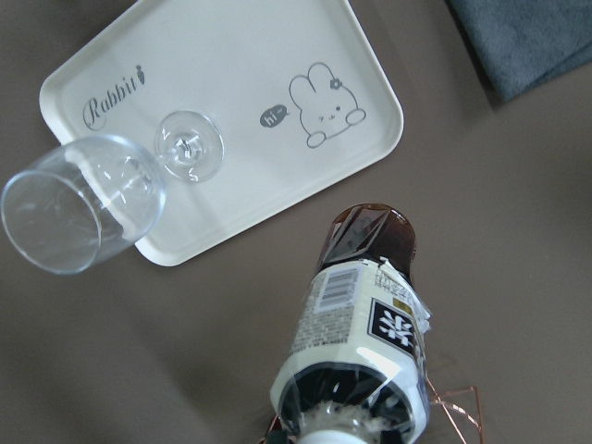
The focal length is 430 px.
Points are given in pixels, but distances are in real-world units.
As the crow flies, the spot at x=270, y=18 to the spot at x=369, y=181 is 17.2cm.
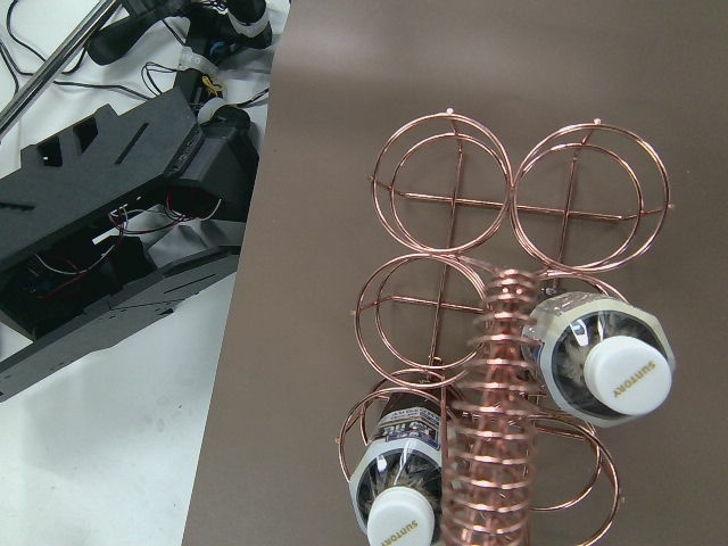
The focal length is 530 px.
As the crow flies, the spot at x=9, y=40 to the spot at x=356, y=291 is 58.9cm.
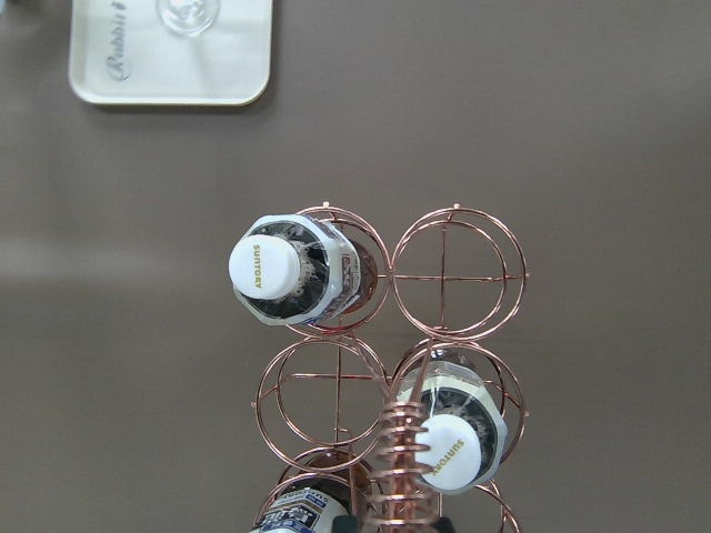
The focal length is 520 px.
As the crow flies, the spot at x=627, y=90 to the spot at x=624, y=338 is 25.9cm.
